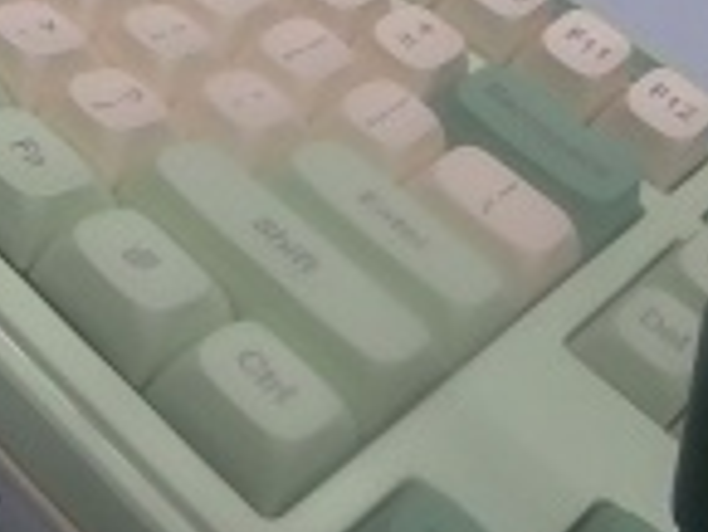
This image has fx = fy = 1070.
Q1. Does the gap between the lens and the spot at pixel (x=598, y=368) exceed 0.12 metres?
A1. Yes

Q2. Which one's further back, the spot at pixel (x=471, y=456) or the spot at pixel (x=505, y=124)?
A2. The spot at pixel (x=505, y=124)

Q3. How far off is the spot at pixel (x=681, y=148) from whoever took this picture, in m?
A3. Approximately 0.190 metres

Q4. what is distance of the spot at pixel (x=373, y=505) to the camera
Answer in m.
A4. Approximately 0.131 metres

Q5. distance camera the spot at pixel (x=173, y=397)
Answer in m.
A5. Approximately 0.130 metres

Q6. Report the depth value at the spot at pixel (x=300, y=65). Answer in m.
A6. Approximately 0.177 metres

